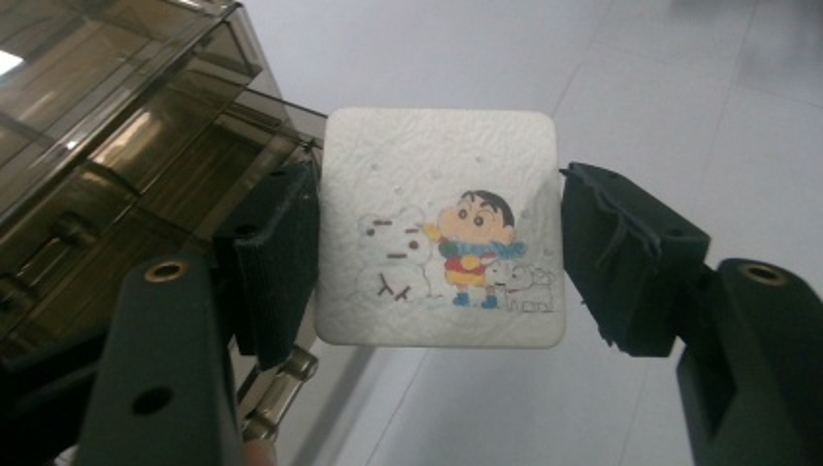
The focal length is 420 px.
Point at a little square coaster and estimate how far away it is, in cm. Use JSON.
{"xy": [441, 247], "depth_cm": 8.9}
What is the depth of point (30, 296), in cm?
13.2
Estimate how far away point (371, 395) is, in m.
0.192
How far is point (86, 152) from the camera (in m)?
0.144
